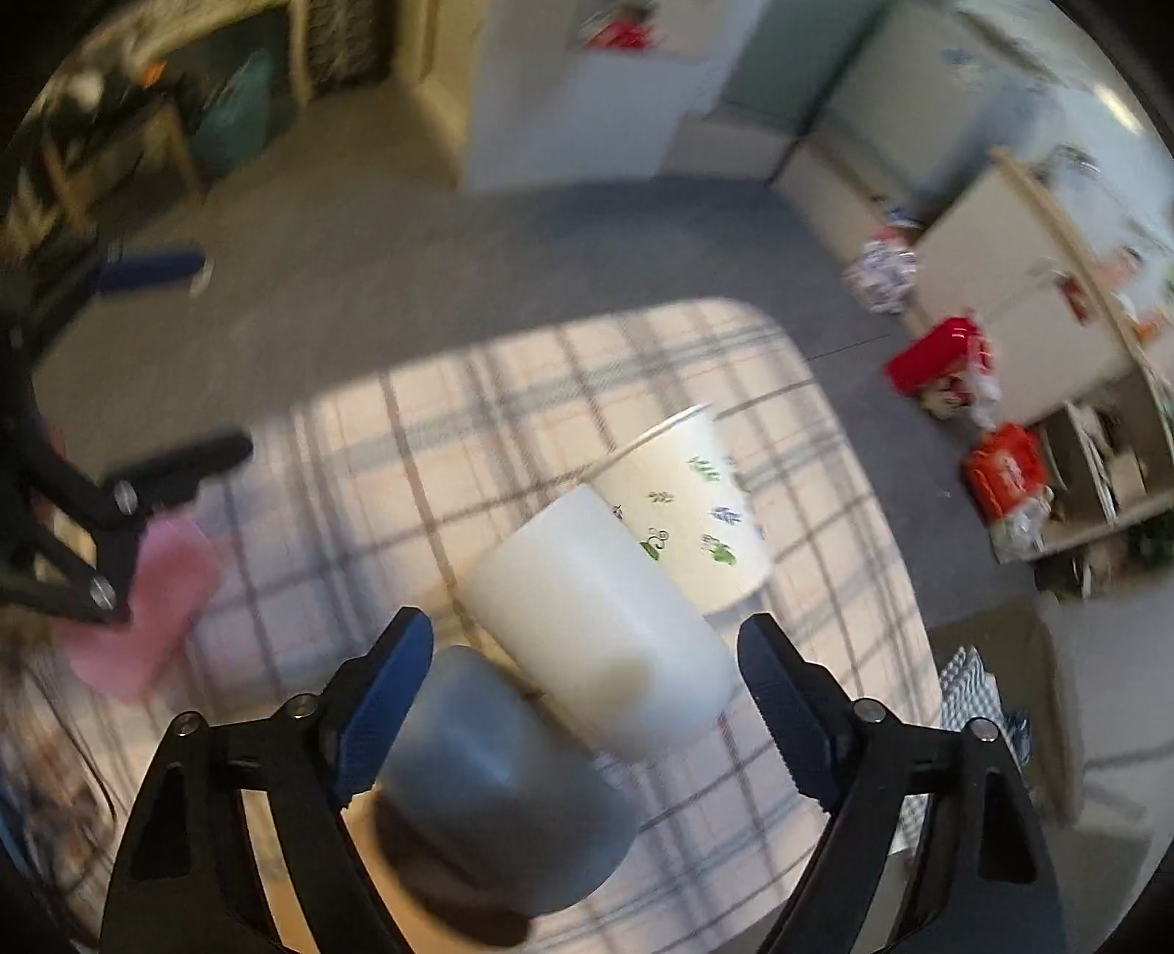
How about the white cup at (588, 617), does it exceed 100 mm across? Answer: No
